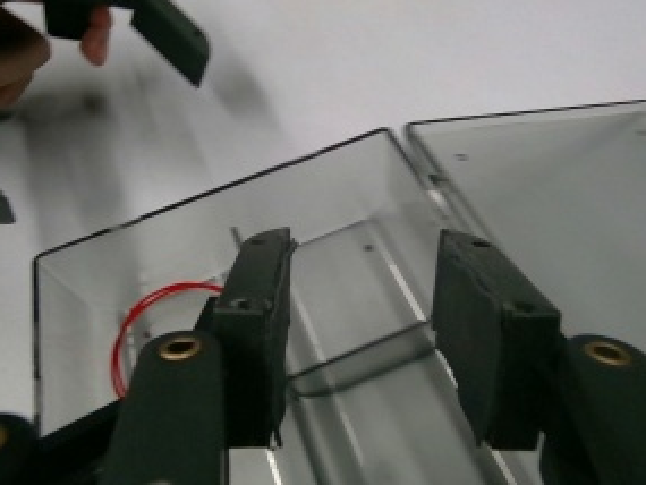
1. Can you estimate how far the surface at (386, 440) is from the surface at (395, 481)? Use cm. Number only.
1.1
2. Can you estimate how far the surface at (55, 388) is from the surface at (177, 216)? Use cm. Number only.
6.0
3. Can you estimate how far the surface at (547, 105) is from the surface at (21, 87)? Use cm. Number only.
24.9
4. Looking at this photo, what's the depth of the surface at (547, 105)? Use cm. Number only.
22.5
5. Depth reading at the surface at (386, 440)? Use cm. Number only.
15.2
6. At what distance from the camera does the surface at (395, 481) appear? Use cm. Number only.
14.6
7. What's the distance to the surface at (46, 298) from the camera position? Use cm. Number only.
14.6
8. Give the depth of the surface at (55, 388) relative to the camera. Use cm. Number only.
13.2
